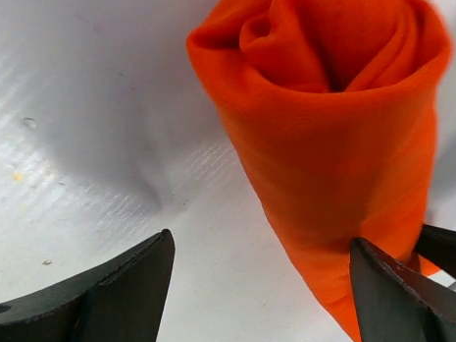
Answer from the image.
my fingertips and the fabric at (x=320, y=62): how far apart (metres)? About 0.074 m
